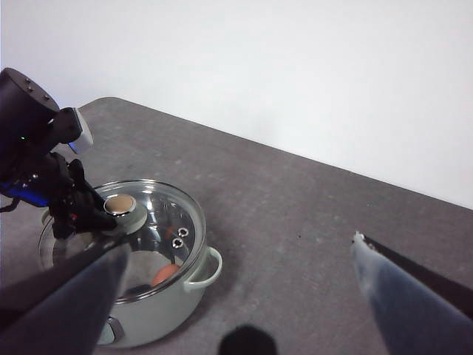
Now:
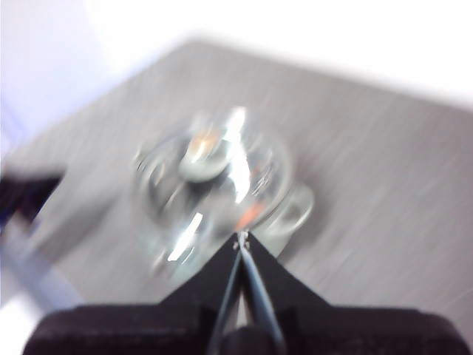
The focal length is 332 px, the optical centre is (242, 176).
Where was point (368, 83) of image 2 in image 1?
[271, 147]
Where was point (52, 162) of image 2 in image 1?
out of view
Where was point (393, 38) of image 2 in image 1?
[290, 112]
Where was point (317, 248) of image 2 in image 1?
[228, 301]
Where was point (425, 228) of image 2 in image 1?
[319, 276]
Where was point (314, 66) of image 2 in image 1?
[225, 128]
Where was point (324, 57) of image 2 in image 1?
[233, 122]
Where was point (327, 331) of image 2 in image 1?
on the gripper
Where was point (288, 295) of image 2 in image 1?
on the gripper
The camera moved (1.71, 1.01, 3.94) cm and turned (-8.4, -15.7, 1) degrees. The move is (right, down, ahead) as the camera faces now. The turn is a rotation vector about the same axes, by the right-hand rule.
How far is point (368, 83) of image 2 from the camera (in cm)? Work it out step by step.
Same point in image 1: (271, 147)
Lens distortion: small
Corrected for the turn = (271, 147) rotated by (8.4, 15.7, -1) degrees = (369, 92)
Shift in y = 92 - 83 = 9 px, too small to triangulate
Estimated depth ≈ 83.4 cm
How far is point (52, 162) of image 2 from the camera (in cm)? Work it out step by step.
Same point in image 1: out of view, so can't triangulate
Estimated depth ≈ 75.7 cm
